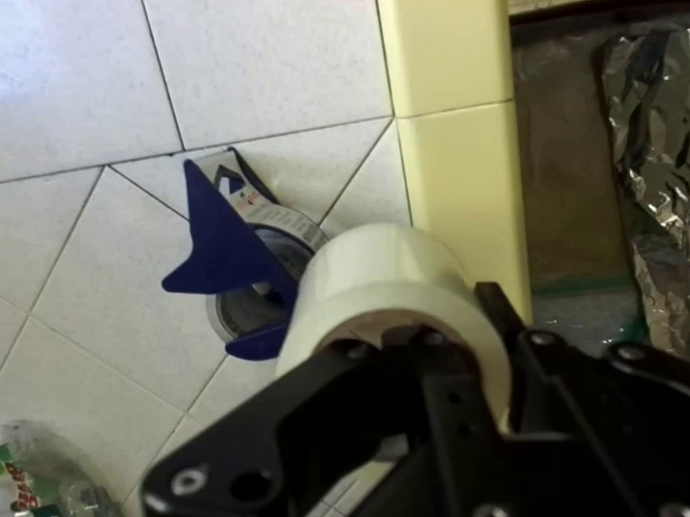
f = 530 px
please estimate depth for the spot at (541,376)
I need it in metres. Number only.
0.109
What is the distance between the camera and the spot at (287,305), in metres? Number only.
0.226
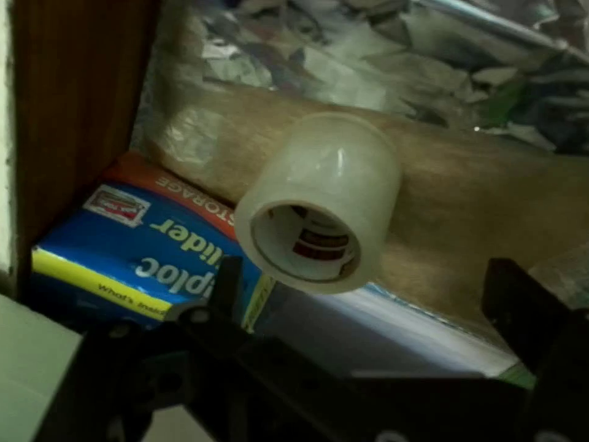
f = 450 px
please estimate depth for the spot at (505,151)
I need it in metres. Number only.
0.175
What is the distance between the camera and the spot at (534,120), in metres? Number only.
0.139
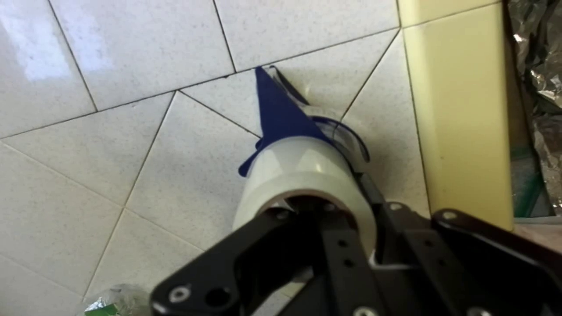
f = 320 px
please estimate depth for the spot at (33,185)
I need it in metres. Number only.
0.260
What is the distance between the camera and the spot at (473,212), in metres? Number only.
0.225
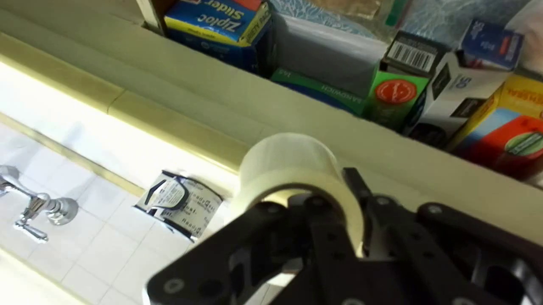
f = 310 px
please estimate depth for the spot at (201,258)
I need it in metres. Number only.
0.093
What is the distance between the camera and the spot at (110,124), in metres? Number only.
0.281
